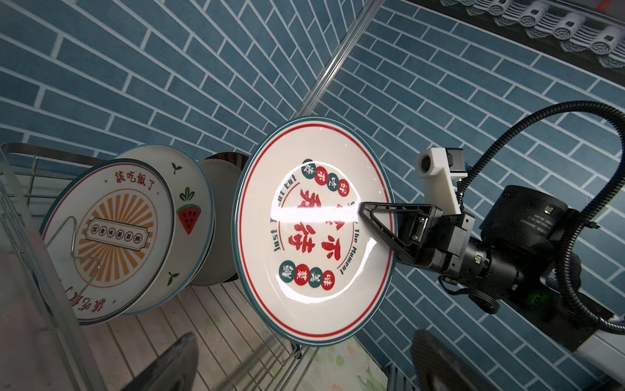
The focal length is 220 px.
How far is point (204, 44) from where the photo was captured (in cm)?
46.7

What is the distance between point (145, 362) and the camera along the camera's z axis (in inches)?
10.84

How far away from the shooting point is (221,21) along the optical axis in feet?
1.52

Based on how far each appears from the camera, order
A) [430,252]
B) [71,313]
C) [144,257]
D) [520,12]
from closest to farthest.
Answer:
[71,313] < [430,252] < [144,257] < [520,12]

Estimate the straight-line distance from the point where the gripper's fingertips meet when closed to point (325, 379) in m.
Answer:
0.45

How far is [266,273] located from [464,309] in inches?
25.90

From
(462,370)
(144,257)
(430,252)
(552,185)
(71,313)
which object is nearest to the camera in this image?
(462,370)

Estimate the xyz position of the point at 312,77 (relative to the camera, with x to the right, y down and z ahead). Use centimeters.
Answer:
(2.9, -44.3, 76.1)

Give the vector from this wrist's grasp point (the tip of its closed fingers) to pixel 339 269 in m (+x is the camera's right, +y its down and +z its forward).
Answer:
(0.038, 0.005, 0.140)

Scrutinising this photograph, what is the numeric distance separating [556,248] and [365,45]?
30.17 inches

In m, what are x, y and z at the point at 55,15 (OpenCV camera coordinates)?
(-0.358, -0.269, 0.318)

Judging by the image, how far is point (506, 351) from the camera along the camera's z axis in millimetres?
558

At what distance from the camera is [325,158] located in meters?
0.23

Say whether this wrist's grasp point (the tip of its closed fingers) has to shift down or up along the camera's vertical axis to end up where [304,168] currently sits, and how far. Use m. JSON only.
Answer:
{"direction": "up", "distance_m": 0.092}

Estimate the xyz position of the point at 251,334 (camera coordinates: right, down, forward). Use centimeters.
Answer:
(-9.8, 21.1, 41.2)

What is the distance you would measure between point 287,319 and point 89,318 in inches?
8.74

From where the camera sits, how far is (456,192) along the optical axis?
26.7 centimetres

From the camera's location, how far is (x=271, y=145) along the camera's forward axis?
18.5 cm

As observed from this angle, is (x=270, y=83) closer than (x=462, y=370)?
No

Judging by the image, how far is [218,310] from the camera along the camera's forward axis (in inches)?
15.96

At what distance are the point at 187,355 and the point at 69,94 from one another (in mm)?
521

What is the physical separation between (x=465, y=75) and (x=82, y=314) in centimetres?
92.2

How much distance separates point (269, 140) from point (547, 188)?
718 mm

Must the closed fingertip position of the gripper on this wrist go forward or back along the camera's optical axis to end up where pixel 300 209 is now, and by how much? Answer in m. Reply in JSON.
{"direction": "forward", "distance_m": 0.118}

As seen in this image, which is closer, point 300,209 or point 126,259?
point 300,209

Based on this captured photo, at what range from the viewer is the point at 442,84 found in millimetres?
640

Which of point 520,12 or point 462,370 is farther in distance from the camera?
point 520,12
